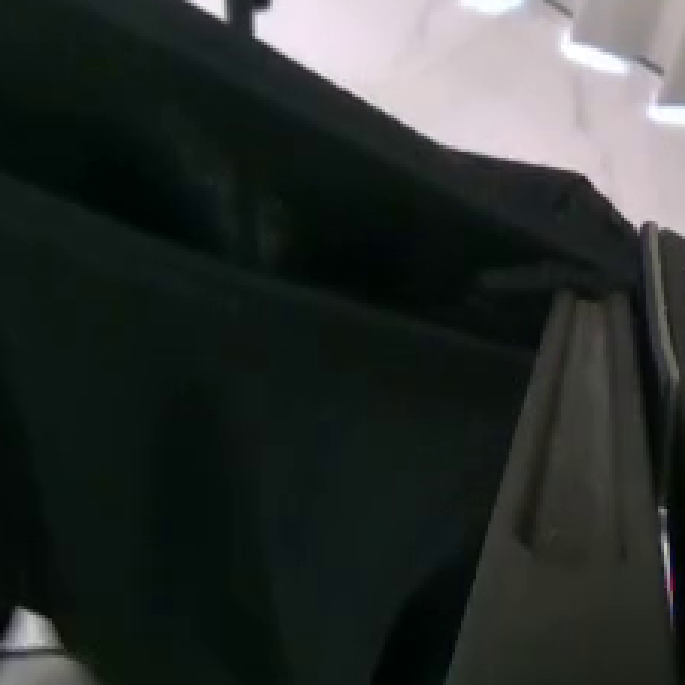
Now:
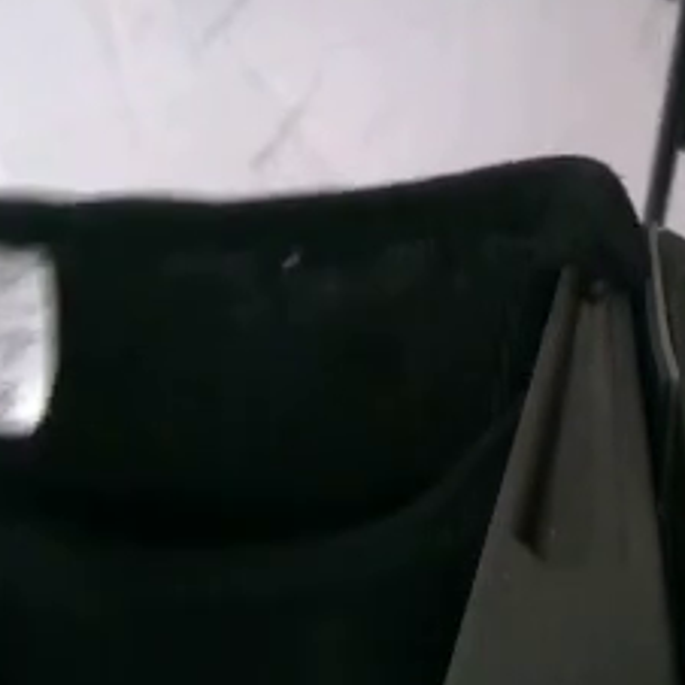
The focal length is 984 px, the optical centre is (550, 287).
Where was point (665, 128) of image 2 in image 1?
out of view
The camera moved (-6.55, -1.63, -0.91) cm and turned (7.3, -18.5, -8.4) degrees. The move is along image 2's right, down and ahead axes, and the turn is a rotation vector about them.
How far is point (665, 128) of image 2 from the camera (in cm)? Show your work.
Match in image 1: out of view, so can't triangulate
Depth ≈ 94.6 cm
